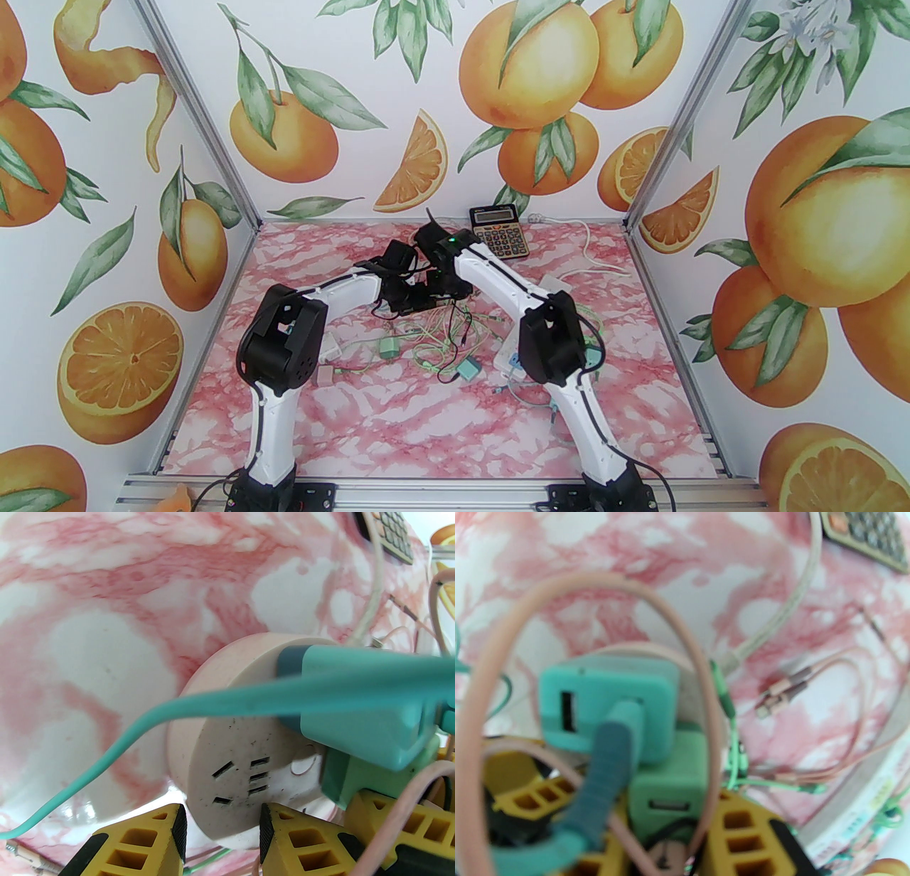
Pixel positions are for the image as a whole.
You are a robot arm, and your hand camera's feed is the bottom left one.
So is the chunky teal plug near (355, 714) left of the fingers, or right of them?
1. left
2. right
2
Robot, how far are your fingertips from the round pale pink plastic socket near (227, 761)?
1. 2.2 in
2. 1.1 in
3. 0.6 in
2
